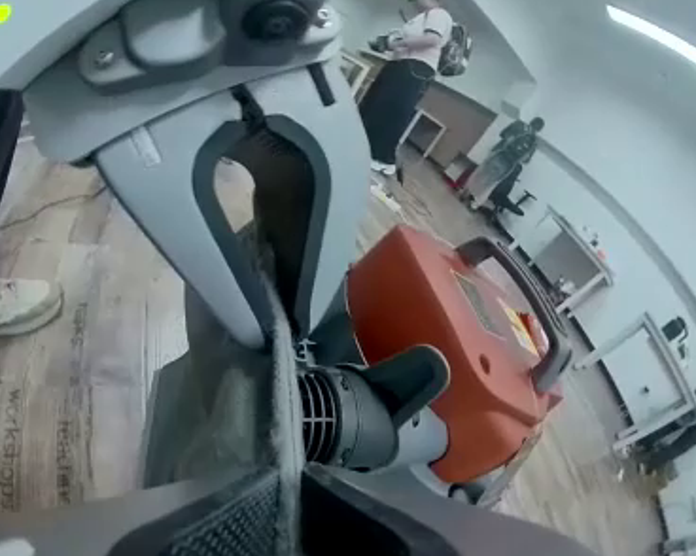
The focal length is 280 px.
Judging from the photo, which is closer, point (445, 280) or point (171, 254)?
point (171, 254)

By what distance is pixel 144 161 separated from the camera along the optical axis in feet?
0.256

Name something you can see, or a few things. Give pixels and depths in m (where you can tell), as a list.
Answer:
- person (409,53)
- ribbed inlet (318,417): 0.134 m

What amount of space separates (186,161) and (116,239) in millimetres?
705

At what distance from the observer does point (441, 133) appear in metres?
5.050

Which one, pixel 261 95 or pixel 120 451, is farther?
pixel 120 451

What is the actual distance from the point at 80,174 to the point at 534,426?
1.154m

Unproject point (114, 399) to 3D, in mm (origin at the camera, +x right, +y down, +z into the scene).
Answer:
(-386, 194, 348)

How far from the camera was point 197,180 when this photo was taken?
0.297ft

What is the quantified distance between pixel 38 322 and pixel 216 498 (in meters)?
0.575

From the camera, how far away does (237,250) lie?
0.105 meters

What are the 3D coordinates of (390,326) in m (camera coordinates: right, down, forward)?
(0.030, 0.033, 0.198)

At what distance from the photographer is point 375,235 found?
147.3cm

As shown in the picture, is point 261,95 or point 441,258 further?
point 441,258

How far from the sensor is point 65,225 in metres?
0.506

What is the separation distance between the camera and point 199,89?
0.080 m

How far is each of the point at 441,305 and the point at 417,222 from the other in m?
1.992

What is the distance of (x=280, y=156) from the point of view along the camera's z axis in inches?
4.78
